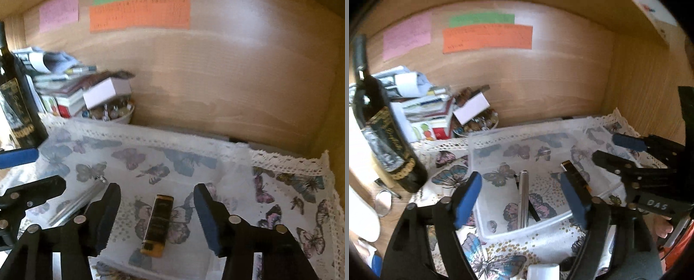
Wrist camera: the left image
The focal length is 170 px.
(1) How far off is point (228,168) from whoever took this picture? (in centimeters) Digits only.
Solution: 25
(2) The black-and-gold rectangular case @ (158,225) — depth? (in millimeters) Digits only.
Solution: 165
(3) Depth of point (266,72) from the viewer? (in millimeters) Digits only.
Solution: 248
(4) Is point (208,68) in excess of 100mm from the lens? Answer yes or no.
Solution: yes
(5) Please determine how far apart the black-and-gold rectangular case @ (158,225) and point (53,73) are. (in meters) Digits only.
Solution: 0.32
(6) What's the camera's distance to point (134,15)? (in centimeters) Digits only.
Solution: 24
